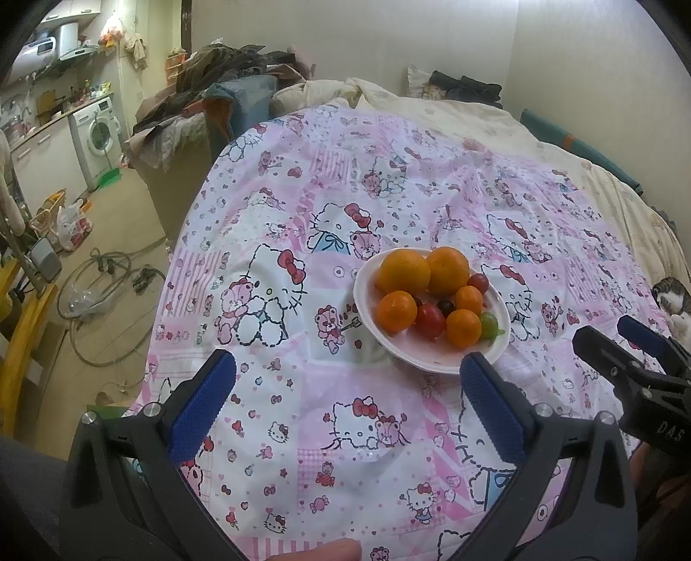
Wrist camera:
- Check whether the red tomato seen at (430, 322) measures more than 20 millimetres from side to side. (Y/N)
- Y.
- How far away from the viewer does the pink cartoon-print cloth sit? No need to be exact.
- ~192 millimetres.
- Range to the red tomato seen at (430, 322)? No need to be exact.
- ~274 millimetres.
